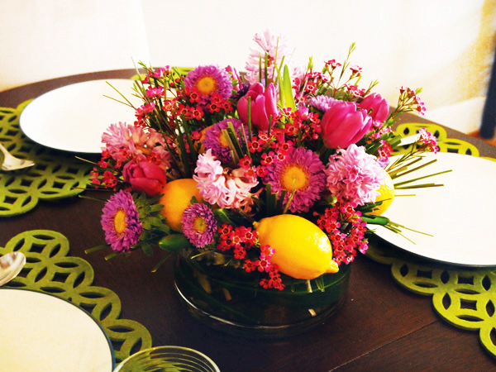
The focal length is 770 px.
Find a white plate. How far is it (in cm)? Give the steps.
Location: (78, 115)
Endpoints: (22, 131), (138, 98)
Size in the image = sqrt((138 - 22)^2 + (131 - 98)^2) = 121 px
Physical size: about 19.6 cm
Depth = focal length * physical size / size in the image = 770 * 19.6 / 121 = 124.7 cm
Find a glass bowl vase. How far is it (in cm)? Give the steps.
Location: (254, 302)
Endpoints: (176, 290), (340, 307)
Size in the image = sqrt((340 - 176)^2 + (307 - 290)^2) = 165 px
Physical size: about 17.0 cm
Depth = focal length * physical size / size in the image = 770 * 17.0 / 165 = 79.3 cm
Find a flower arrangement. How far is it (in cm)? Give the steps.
Location: (253, 161)
Endpoints: (94, 183), (431, 136)
Size in the image = sqrt((431 - 94)^2 + (183 - 136)^2) = 340 px
Physical size: about 33.6 cm
Depth = focal length * physical size / size in the image = 770 * 33.6 / 340 = 76.1 cm
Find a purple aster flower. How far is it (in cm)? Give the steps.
Location: (298, 178)
Endpoints: (293, 150), (304, 211)
Size in the image = sqrt((304 - 293)^2 + (211 - 150)^2) = 62 px
Physical size: about 6.0 cm
Depth = focal length * physical size / size in the image = 770 * 6.0 / 62 = 74.5 cm
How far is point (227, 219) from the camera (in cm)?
73.3
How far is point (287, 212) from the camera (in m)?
0.766
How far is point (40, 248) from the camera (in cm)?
93.2
